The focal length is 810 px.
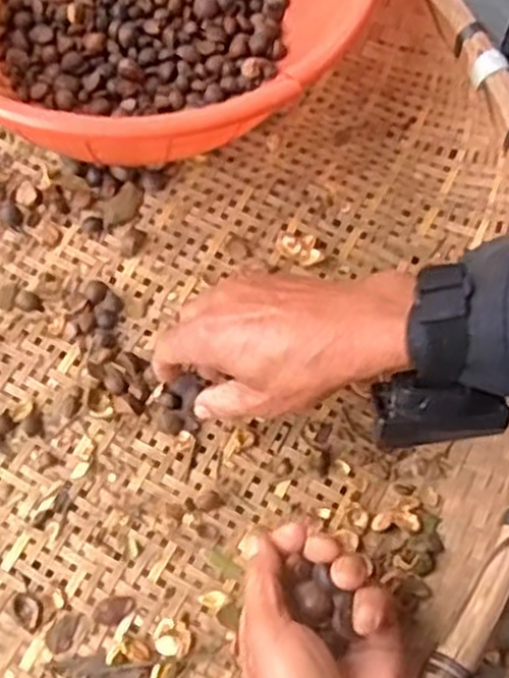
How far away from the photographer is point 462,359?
1.330ft

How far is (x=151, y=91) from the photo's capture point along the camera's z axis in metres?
0.621

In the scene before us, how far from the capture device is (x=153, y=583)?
49.7 cm

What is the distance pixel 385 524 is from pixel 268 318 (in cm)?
16.3

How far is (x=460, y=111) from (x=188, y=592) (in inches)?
15.71

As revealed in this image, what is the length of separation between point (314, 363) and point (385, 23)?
0.356m

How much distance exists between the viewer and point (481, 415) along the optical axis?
429mm

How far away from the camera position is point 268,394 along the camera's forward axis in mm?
450

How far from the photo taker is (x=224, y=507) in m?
0.517

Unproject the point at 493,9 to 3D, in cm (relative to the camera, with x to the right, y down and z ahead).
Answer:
(35.2, -48.6, 122.8)

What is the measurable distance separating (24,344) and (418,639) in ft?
1.052

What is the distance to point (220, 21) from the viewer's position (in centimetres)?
65.0

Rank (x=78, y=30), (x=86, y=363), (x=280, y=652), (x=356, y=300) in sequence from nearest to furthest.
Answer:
(x=280, y=652) → (x=356, y=300) → (x=86, y=363) → (x=78, y=30)

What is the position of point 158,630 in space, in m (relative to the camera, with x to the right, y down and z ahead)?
(-0.058, 0.177, 0.486)

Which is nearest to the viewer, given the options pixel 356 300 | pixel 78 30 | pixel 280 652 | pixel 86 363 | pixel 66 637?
pixel 280 652

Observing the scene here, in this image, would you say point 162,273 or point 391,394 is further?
point 162,273

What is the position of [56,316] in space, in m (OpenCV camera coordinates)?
(-0.139, -0.016, 0.568)

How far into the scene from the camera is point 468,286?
40.3 centimetres

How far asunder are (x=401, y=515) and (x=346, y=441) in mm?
60

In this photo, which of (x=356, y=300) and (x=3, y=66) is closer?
(x=356, y=300)

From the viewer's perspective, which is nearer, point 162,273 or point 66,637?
point 66,637

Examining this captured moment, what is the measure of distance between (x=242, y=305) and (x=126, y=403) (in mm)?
128

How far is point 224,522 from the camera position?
20.21 inches
